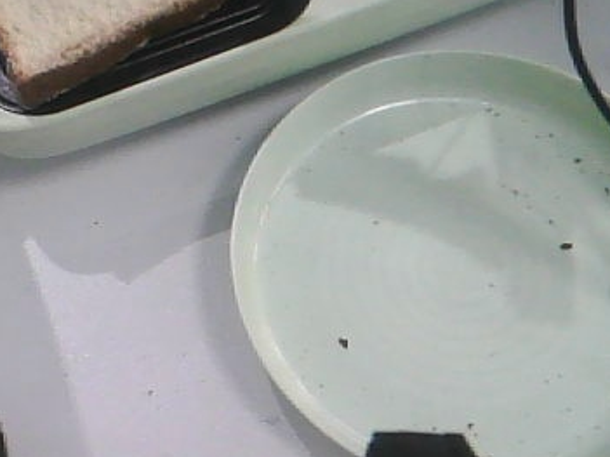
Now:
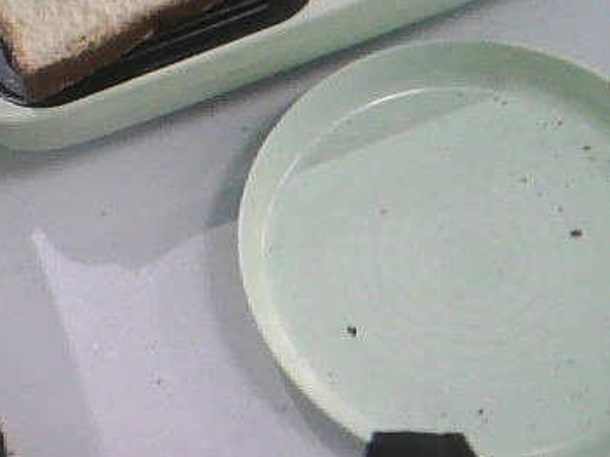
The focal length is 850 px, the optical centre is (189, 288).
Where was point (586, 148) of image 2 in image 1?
[577, 161]
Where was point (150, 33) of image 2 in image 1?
[145, 42]
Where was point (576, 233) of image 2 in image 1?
[566, 246]
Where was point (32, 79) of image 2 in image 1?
[26, 86]
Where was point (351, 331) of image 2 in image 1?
[343, 343]
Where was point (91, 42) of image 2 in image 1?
[86, 50]
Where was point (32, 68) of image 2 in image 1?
[26, 76]
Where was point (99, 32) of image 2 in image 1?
[94, 39]
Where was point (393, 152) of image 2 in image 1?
[386, 163]
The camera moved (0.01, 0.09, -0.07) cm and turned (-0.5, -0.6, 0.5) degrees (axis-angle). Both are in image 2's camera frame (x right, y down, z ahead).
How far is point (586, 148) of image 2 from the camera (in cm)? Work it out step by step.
Match in image 1: (577, 161)
Lens distortion: small
Corrected for the turn = (577, 161) rotated by (0.5, 0.6, -0.5) degrees = (587, 149)
Parallax in x = 587 - 586 = 1 px, too small to triangulate
Estimated depth ~ 35.7 cm
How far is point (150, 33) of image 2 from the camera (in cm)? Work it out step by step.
Match in image 1: (145, 42)
Lens distortion: small
Corrected for the turn = (145, 42) rotated by (0.5, 0.6, -0.5) degrees = (152, 34)
Parallax in x = 152 - 150 = 2 px, too small to triangulate
Estimated depth ~ 32.0 cm
